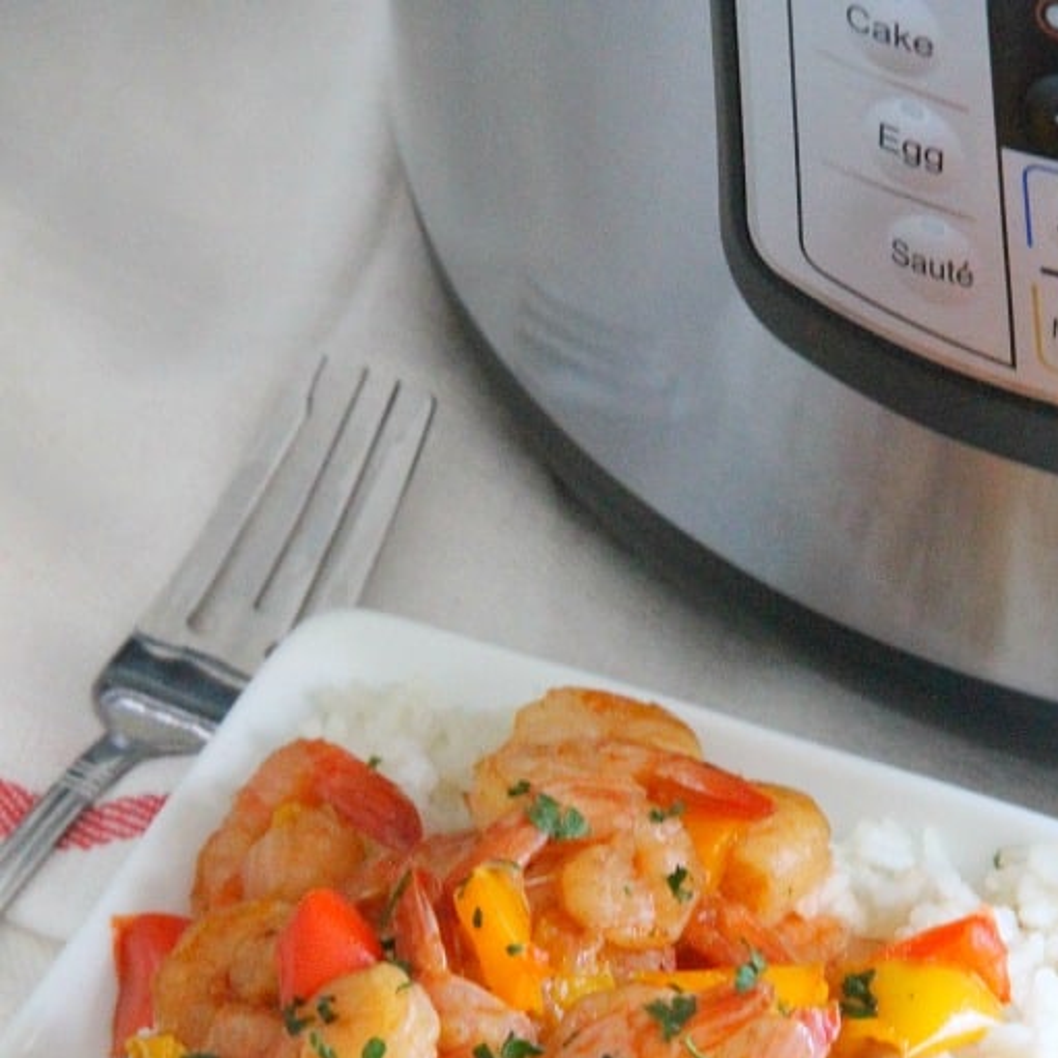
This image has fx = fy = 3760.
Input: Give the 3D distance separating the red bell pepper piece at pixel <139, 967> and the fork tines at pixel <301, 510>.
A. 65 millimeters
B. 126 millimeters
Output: B
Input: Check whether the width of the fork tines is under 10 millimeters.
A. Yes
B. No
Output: B
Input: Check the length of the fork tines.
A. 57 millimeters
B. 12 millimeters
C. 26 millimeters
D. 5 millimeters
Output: A
